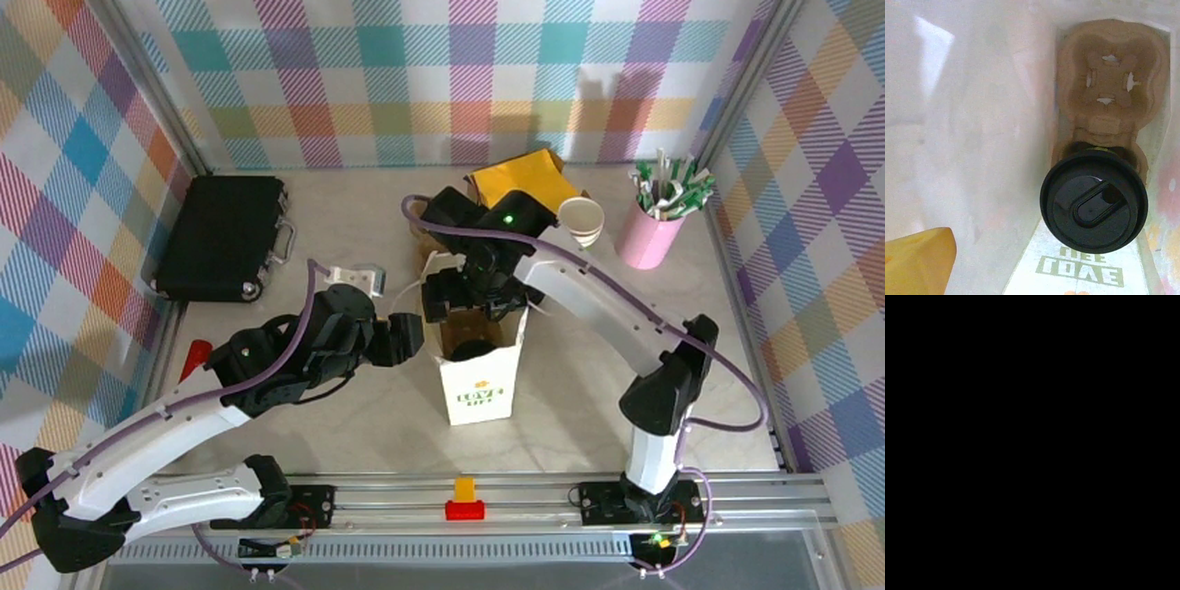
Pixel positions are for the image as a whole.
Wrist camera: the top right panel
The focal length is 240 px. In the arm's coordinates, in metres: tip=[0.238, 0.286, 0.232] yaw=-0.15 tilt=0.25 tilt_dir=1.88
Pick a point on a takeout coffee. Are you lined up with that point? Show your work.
Takeout coffee: pixel (1094, 199)
Where the gripper would land: (1082, 163)
Gap right in the picture ≈ 0.010 m
Gap up in the picture ≈ -0.028 m
Picture right, in the arm's axes = (cos(yaw), sin(yaw)) = (cos(-0.15), sin(-0.15)) = (0.989, -0.149)
Picture up, in the arm's axes = (-sin(yaw), cos(yaw)) = (0.149, 0.989)
Move = gap right × picture right + gap up × picture up = 0.010 × (0.989, -0.149) + (-0.028) × (0.149, 0.989) = (0.006, -0.029) m
Target = tip + move = (0.238, 0.286) + (0.006, -0.029) = (0.244, 0.257) m
Length of the move = √(0.006² + (-0.029)²) = 0.030 m
Lined up (within 0.02 m)? 0.030 ≥ 0.02, so no
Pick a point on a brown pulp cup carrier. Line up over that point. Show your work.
Brown pulp cup carrier: pixel (1111, 80)
Where the gripper would land: (1082, 163)
Gap right in the picture ≈ 0.028 m
Gap up in the picture ≈ 0.066 m
Picture right, in the arm's axes = (cos(yaw), sin(yaw)) = (cos(-0.15), sin(-0.15)) = (0.989, -0.149)
Picture up, in the arm's axes = (-sin(yaw), cos(yaw)) = (0.149, 0.989)
Move = gap right × picture right + gap up × picture up = 0.028 × (0.989, -0.149) + 0.066 × (0.149, 0.989) = (0.038, 0.061) m
Target = tip + move = (0.238, 0.286) + (0.038, 0.061) = (0.276, 0.347) m
Length of the move = √(0.038² + 0.061²) = 0.072 m
Already lined up (within 0.02 m)? 0.072 ≥ 0.02, so no
